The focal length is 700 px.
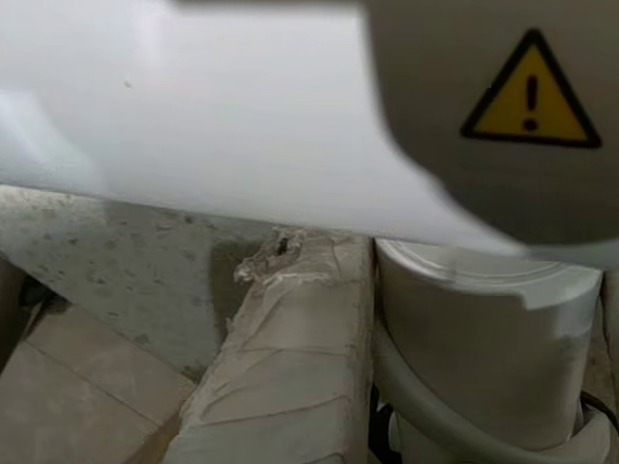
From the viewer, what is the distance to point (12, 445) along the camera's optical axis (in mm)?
1531

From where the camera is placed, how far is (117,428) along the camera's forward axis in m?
1.46

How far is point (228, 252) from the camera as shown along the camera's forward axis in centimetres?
18.5

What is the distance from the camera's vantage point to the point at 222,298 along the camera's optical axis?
19.3cm

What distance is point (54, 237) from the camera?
20.2cm

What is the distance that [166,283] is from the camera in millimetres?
198

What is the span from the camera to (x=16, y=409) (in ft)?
4.88

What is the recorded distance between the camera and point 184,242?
0.619ft

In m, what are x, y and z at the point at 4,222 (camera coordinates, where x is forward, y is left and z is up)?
(0.204, 0.081, 0.003)

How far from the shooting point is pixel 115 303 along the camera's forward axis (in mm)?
207

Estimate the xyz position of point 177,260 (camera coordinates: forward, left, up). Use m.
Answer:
(0.193, 0.034, -0.007)
